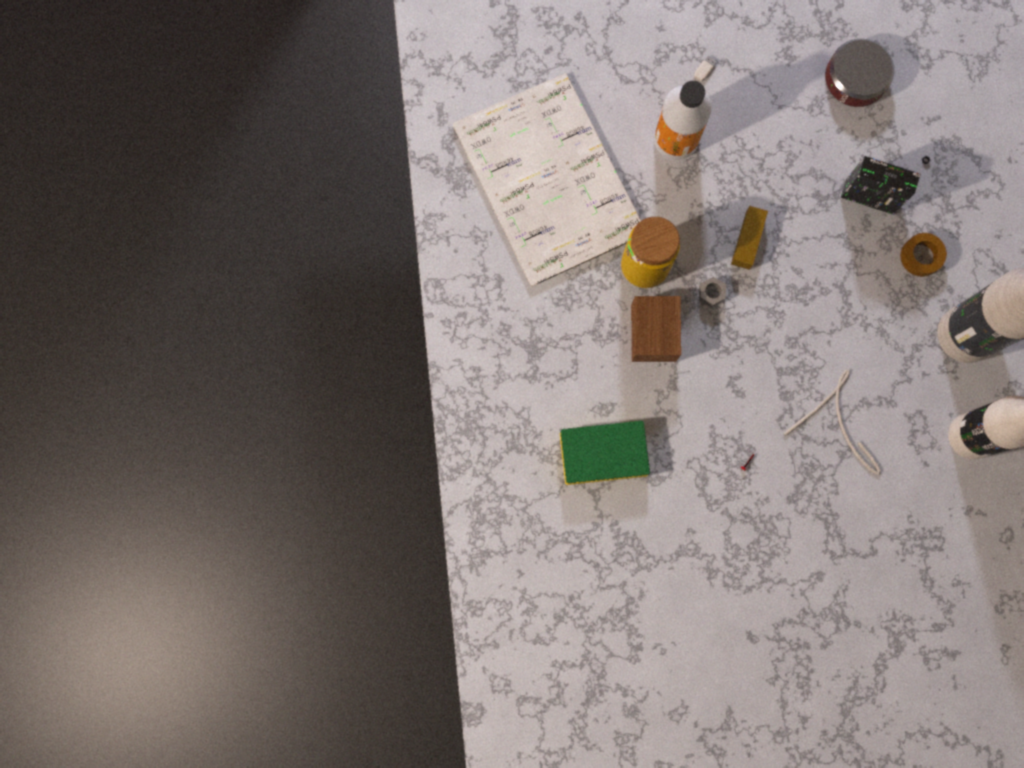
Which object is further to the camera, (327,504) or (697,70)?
(327,504)

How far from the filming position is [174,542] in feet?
7.199

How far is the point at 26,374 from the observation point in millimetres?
2247

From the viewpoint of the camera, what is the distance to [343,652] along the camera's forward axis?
7.088ft

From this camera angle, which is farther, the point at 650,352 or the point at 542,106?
the point at 542,106

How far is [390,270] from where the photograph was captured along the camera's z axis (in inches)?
89.81

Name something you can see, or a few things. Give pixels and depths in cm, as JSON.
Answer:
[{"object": "sponge", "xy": [604, 452], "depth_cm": 149.5}, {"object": "bottle", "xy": [682, 120], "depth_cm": 147.7}]

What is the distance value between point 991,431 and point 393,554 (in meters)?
1.139

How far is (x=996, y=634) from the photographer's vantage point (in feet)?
4.873

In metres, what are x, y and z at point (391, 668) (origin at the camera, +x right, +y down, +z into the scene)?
(-0.217, 0.512, 2.156)

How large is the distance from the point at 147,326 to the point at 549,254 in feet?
3.350

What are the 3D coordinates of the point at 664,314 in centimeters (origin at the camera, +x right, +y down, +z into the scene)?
(19.1, -8.7, 150.5)

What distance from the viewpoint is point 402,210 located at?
7.550 feet

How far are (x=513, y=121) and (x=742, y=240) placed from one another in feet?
1.116

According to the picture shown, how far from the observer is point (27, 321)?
2.265 metres

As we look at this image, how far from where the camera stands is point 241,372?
2.248 metres

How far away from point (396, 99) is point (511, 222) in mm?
876
